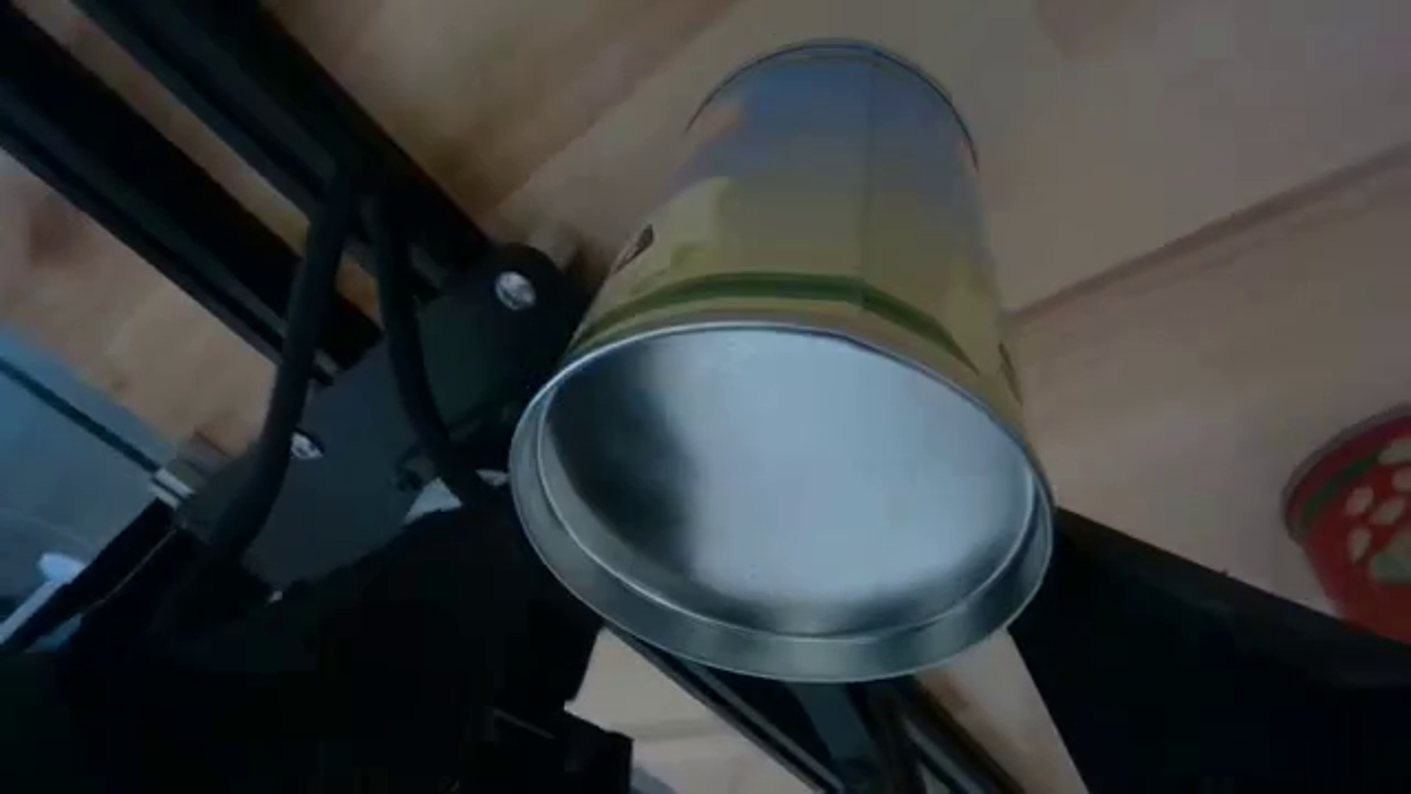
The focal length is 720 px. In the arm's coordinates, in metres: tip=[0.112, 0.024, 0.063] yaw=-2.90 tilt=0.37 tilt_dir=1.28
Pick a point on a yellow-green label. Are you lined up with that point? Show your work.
Yellow-green label: pixel (830, 239)
Spot straight below the gripper: (776, 529)
Gap right in the picture ~ 0.004 m
Gap up in the picture ~ 0.049 m
Picture right, in the arm's axes = (cos(yaw), sin(yaw)) = (cos(-2.90), sin(-2.90)) = (-0.971, -0.239)
Picture up, in the arm's axes = (-sin(yaw), cos(yaw)) = (0.239, -0.971)
Move = gap right * picture right + gap up * picture up = 0.004 * (-0.971, -0.239) + 0.049 * (0.239, -0.971) = (0.008, -0.049) m
New position = tip + move = (0.112, 0.024) + (0.008, -0.049) = (0.120, -0.025) m
Length of the move = sqrt(0.008**2 + (-0.049)**2) = 0.050 m
Lined up (within 0.02 m)? 0.050 >= 0.02, so no
